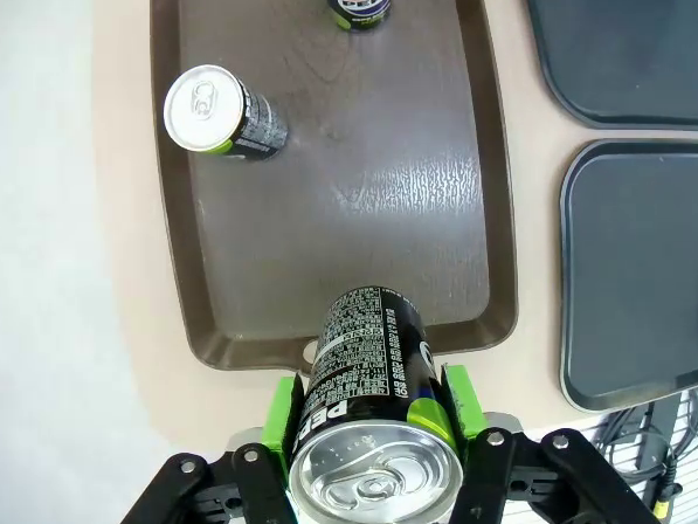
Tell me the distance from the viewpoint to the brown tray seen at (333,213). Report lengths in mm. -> 354
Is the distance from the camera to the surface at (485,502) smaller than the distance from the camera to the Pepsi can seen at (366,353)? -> yes
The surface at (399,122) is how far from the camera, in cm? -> 33.4
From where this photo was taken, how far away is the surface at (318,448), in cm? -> 10.6
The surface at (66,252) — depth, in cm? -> 38.9
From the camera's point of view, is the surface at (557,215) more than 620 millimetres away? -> no
